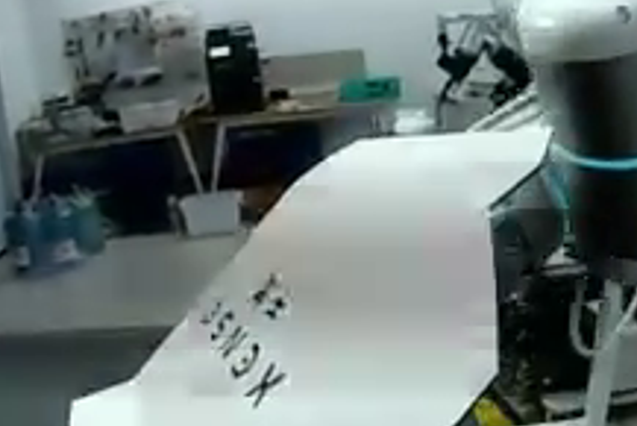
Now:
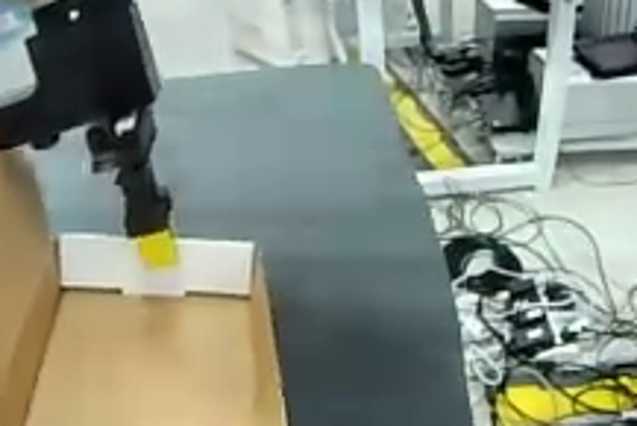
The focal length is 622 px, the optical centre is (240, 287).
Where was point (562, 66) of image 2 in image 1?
[613, 318]
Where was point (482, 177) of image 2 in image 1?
out of view
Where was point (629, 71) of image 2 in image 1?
out of view
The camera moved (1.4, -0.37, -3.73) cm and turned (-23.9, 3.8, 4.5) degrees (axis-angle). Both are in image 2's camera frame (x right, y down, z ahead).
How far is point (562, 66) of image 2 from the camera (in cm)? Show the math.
Match in image 1: (613, 318)
Lens distortion: too large to triangulate
Depth by eye: about 137.3 cm
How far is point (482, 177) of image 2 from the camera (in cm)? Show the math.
Match in image 1: out of view, so can't triangulate
Depth by eye: about 167.3 cm
